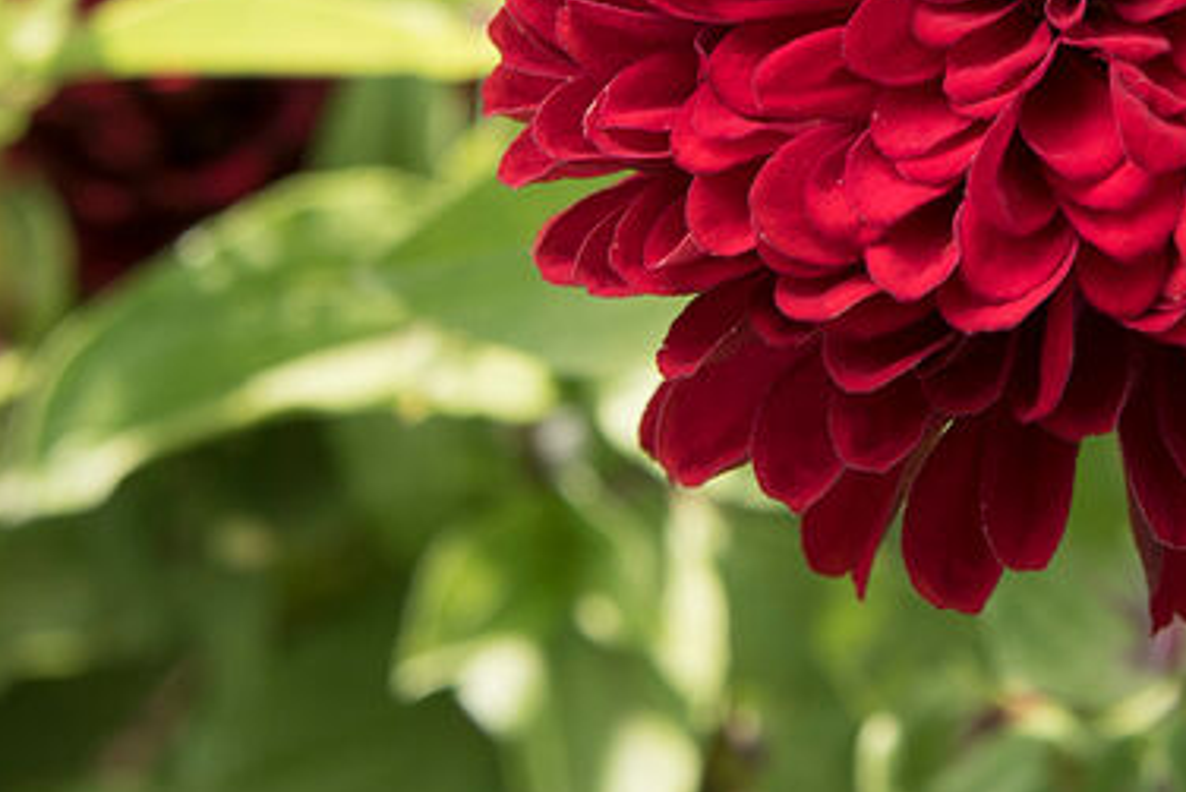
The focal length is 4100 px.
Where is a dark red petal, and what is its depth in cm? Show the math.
Pixel: (951, 525)
Opposite edges: (947, 430), (951, 607)
Apparent size = √((951 - 947)² + (607 - 430)²) = 177 px
Real size ≈ 1.4 cm
Depth = focal length · real size / apparent size = 4100 · 1.4 / 177 = 32.4 cm
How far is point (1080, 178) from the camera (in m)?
0.311
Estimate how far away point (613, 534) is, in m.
0.475
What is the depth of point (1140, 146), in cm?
31.0
